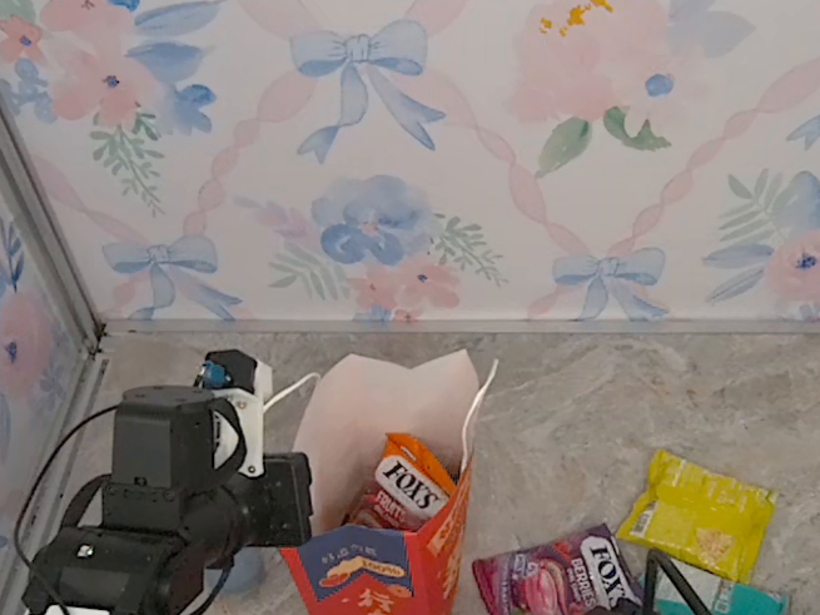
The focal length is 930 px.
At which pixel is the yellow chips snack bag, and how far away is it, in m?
(687, 514), 1.009 m
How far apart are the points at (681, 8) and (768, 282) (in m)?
0.401
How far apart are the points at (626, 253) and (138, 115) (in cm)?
59.6
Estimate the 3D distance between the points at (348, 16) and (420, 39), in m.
0.075
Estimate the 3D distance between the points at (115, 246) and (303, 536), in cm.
66.1
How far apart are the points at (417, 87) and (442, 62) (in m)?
0.039
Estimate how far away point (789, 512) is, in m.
1.058
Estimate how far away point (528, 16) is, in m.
0.954
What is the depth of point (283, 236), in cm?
116.0
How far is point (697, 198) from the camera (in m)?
1.119
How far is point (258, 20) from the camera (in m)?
0.954
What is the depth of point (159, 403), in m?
0.578
